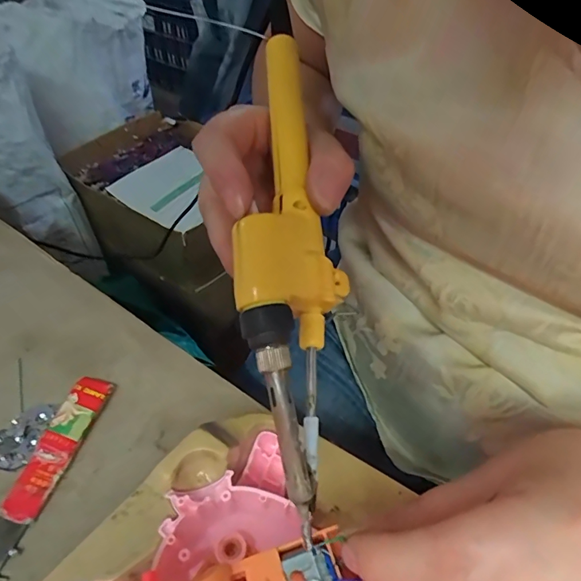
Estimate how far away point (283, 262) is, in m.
0.166
